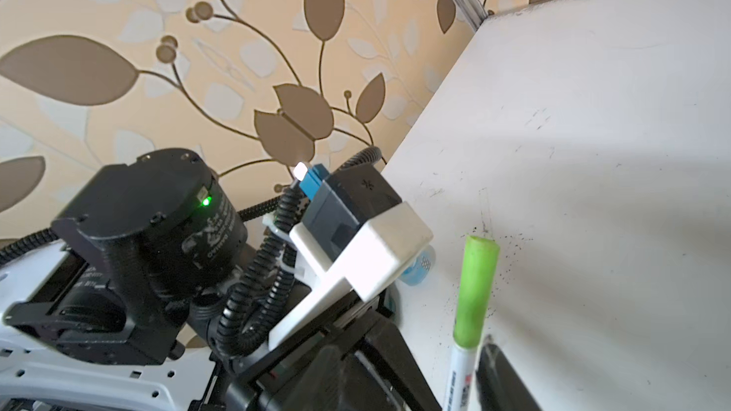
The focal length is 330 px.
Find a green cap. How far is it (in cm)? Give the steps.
Location: (481, 251)
Endpoints: (465, 348), (483, 238)
Apparent size = √((483 − 465)² + (348 − 238)²) = 111 px
Real size ≈ 4.1 cm
Depth = focal length × real size ÷ apparent size = 330 × 4.1 ÷ 111 = 12.2 cm
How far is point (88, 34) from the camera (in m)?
0.490
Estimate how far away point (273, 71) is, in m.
0.630
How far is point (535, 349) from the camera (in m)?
0.307
